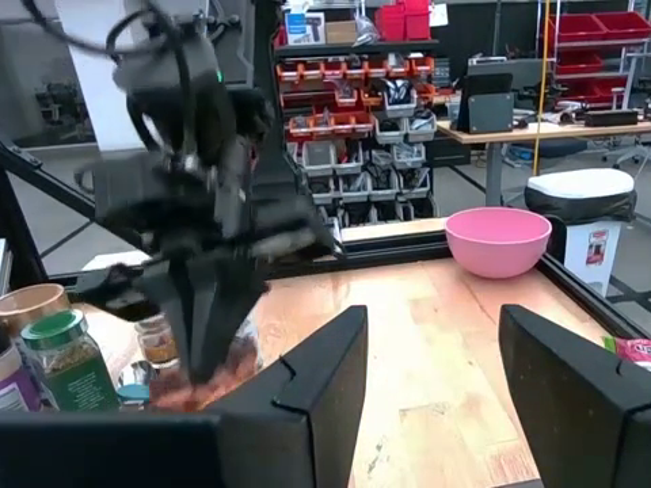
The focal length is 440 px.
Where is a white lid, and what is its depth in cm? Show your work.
Position in the image: (585, 183)
Edge pixels: (531, 188), (632, 179)
Size in pixels = sqrt((632 - 531)**2 + (188 - 179)**2) = 101 px
Real size ~ 45.0 cm
Depth = focal length * real size / size in pixels = 440 * 45.0 / 101 = 196.0 cm
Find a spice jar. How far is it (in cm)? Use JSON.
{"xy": [60, 344], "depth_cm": 36.1}
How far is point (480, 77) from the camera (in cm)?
210.9
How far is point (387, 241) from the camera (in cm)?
73.5
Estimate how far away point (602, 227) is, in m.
1.888
